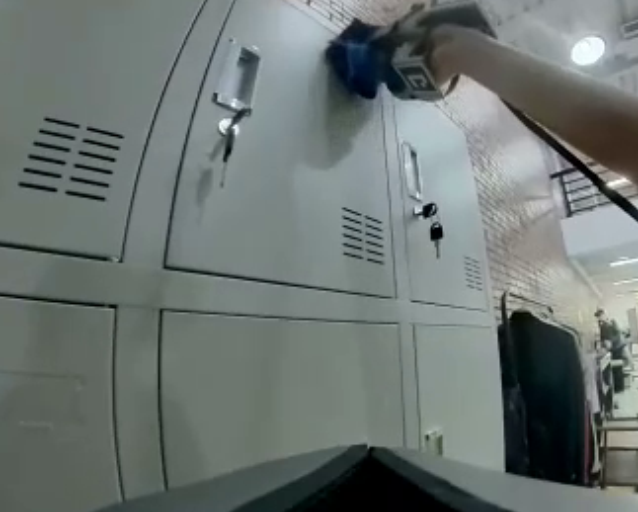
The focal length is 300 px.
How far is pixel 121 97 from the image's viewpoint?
0.746 feet

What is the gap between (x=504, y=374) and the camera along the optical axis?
3.256ft

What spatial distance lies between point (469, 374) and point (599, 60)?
523.5 cm

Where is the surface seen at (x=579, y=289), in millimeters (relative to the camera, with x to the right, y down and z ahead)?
(4314, 455, 3801)

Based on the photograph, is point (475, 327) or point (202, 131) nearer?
point (202, 131)

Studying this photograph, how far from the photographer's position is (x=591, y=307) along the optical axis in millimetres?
3679

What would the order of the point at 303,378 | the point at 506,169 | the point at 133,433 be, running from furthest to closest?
the point at 506,169 > the point at 303,378 > the point at 133,433

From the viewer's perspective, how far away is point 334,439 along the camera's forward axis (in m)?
0.259

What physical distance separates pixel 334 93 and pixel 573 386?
1.390 m

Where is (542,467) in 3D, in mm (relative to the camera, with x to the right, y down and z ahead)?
(894, 863, 820)

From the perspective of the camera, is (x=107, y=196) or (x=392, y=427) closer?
(x=107, y=196)

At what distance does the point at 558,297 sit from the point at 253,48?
3708 mm

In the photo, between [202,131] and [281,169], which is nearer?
[202,131]

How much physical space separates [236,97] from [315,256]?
0.183 metres

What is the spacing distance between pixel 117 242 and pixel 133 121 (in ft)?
0.344

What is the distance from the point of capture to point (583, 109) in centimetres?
22.0

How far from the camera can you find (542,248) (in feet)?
8.469

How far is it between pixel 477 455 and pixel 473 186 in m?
0.559

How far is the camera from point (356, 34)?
0.425 meters

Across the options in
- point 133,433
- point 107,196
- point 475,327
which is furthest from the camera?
point 475,327

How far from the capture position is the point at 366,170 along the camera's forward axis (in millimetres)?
393

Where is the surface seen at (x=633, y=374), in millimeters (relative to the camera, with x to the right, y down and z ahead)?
(4753, 1710, 2794)

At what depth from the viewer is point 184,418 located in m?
0.195
